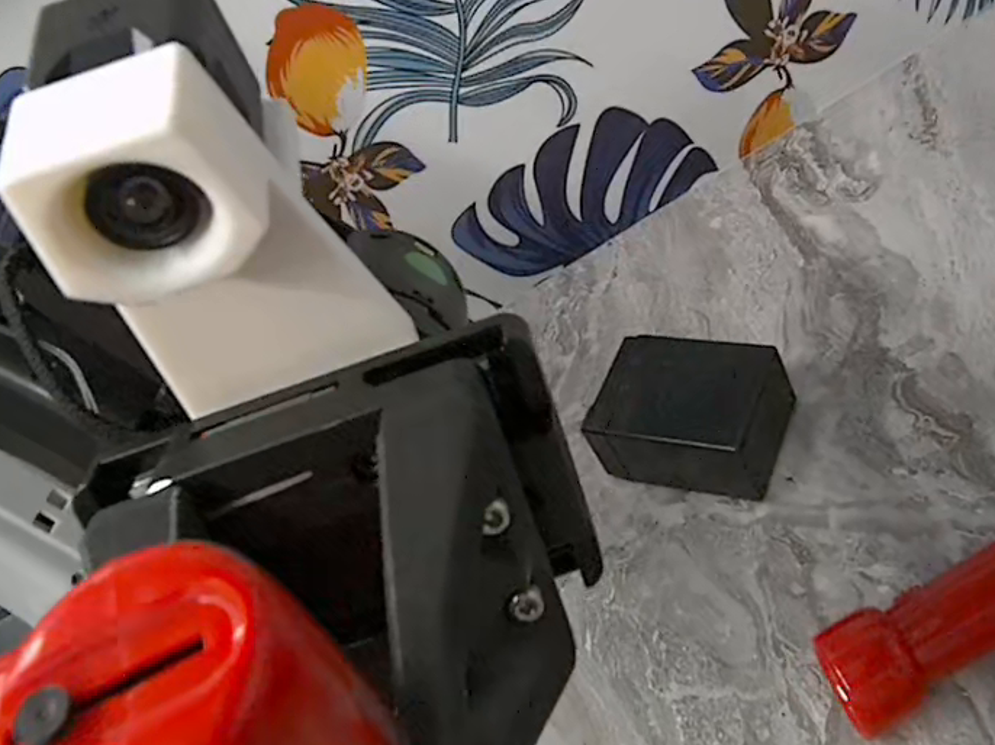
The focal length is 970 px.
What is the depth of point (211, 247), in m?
0.16
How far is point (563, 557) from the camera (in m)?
0.21
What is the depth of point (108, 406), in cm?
31.0
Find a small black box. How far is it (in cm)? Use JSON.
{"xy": [691, 412], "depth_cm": 54.7}
